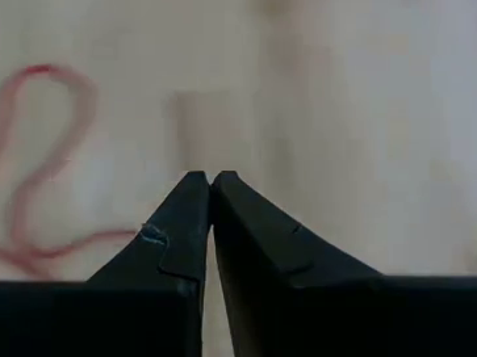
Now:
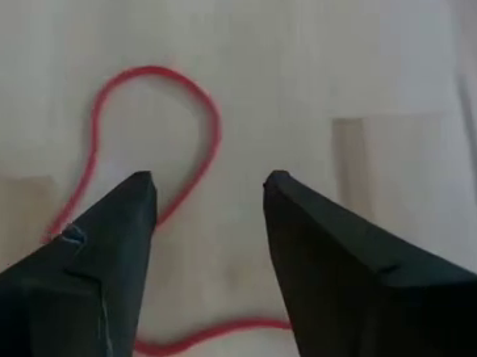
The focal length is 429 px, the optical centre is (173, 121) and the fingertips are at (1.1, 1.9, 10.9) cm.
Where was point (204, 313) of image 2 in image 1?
[85, 225]
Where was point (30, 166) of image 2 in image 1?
out of view
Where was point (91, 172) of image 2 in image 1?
[5, 140]
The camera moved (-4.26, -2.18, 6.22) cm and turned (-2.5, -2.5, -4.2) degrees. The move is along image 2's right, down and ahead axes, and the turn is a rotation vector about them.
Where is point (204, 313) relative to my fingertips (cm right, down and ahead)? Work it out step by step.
Match in image 1: (85, 225)
Lens distortion: small
With the camera's turn undone = (85, 225) rotated by (2.5, 2.5, 4.2) degrees = (98, 199)
Disparity in y = 199 − 313 = -114 px
Pixels from centre = 199 − 121 = 78 px
Depth = (focal length × move down − pixels from centre × move ahead) ÷ disparity = (429 × (-2.18) − 78 × 6.22) ÷ (-114) = (-935.22 − 485.16) ÷ (-114) = -1420.38 ÷ (-114) = 12.5 cm
Right of the camera = (x − centre x) × depth ÷ focal length = (204 − 173) × 12.5 ÷ 429 = 0.9 cm
Down from the camera = (y − centre y) × depth ÷ focal length = (313 − 121) × 12.5 ÷ 429 = 5.6 cm
From the fingertips = (right, down, depth) − fingertips = (0.9, 5.6, 12.5) − (1.1, 1.9, 10.9) = (-0.2, 3.7, 1.6) cm
Between the fingers? no
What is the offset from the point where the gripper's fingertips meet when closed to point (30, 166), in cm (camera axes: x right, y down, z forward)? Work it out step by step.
Match in image 1: out of view, so can't triangulate
Depth by eye ≈ 13.4 cm
Right of the camera = (x − centre x) × depth ÷ focal length = (30 − 173) × 13.4 ÷ 429 = -4.5 cm
Down from the camera = (y − centre y) × depth ÷ focal length = (166 − 121) × 13.4 ÷ 429 = 1.4 cm
From the fingertips = (right, down, depth) − fingertips = (-4.5, 1.4, 13.4) − (1.1, 1.9, 10.9) = (-5.6, -0.5, 2.5) cm
Between the fingers? no
